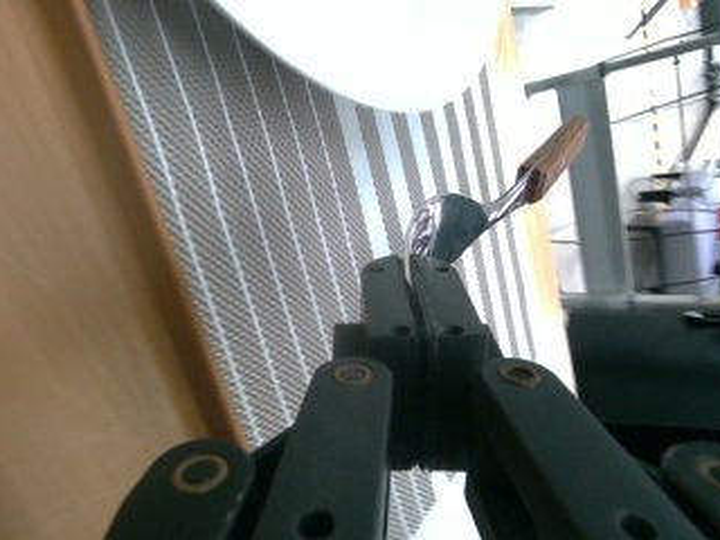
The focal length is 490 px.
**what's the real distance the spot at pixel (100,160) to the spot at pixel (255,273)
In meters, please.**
0.056

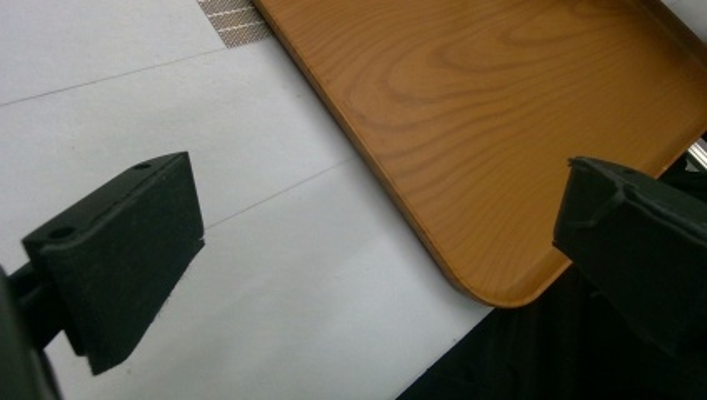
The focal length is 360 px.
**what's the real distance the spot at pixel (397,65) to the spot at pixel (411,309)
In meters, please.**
0.150

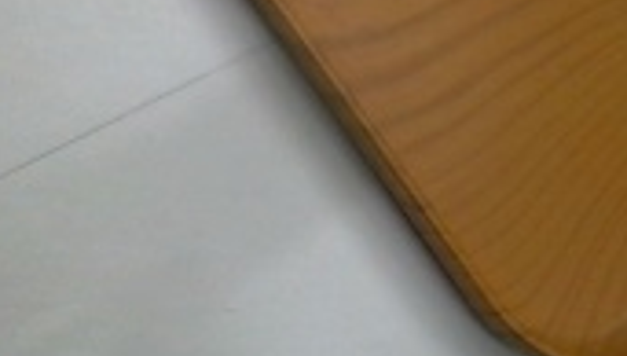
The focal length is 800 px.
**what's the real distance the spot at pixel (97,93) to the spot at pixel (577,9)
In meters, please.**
0.139

